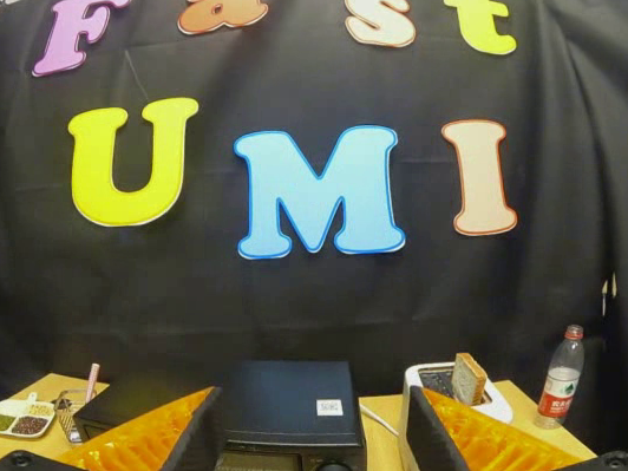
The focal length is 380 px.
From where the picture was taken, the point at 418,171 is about 78 cm away.
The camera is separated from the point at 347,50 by 76 cm.
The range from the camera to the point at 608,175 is 69 cm.
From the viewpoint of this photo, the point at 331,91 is 76 cm away.
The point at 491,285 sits 79 cm from the camera.
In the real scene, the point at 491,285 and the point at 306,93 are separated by 63 cm, point to point.
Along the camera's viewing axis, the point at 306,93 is 76 cm out.
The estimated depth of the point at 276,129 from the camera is 75 cm.
